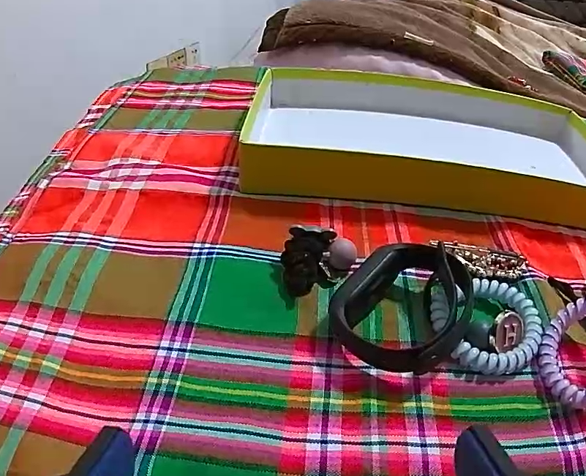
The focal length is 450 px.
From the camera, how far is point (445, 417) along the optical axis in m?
0.16

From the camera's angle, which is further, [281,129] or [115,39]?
[115,39]

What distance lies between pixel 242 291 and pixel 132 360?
6.0 cm

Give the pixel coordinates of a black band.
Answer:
(397, 308)

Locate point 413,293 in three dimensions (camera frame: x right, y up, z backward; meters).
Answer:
(0.058, -0.026, -0.208)

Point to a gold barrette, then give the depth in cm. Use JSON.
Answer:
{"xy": [482, 259], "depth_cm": 21.9}

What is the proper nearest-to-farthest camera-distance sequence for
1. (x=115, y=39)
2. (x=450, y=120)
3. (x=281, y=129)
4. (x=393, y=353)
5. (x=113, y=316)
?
(x=393, y=353)
(x=113, y=316)
(x=281, y=129)
(x=450, y=120)
(x=115, y=39)

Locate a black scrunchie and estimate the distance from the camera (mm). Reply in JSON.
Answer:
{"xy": [308, 259], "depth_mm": 207}

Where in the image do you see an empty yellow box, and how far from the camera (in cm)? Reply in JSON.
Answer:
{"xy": [434, 181], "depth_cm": 25.1}

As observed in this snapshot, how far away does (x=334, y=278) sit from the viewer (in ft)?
0.70

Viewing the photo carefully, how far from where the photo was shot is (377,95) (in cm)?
36.8

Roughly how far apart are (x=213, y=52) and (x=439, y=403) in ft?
4.89

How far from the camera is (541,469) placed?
13.3 cm

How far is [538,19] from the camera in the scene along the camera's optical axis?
147.6cm

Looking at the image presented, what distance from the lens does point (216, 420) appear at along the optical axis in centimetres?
15.2

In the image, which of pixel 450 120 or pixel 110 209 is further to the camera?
pixel 450 120

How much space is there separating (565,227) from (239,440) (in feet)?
0.81

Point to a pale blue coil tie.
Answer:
(488, 328)

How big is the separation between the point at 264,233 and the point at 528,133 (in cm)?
27.8

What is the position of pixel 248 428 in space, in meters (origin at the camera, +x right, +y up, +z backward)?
(-0.016, -0.067, -0.150)

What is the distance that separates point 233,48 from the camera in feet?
5.04

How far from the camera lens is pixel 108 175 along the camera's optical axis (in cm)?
28.1
